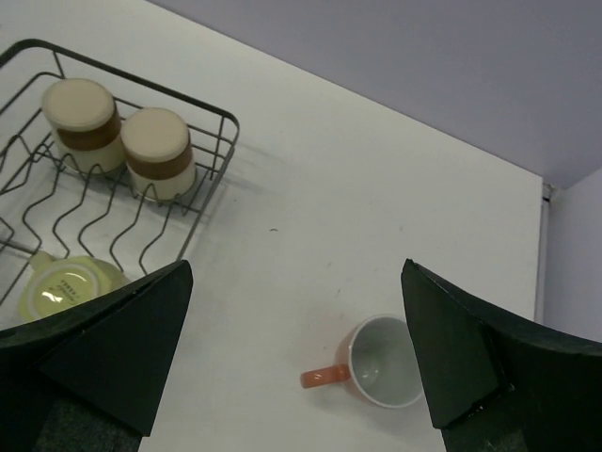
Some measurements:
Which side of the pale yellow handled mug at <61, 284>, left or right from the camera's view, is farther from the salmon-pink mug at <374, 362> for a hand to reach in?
left
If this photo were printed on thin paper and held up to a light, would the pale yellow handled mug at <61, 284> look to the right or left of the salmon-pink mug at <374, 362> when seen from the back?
right
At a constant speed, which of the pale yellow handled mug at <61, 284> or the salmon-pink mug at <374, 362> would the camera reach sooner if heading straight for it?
the pale yellow handled mug
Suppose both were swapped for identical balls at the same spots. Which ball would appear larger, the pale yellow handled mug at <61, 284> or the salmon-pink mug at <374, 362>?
the pale yellow handled mug
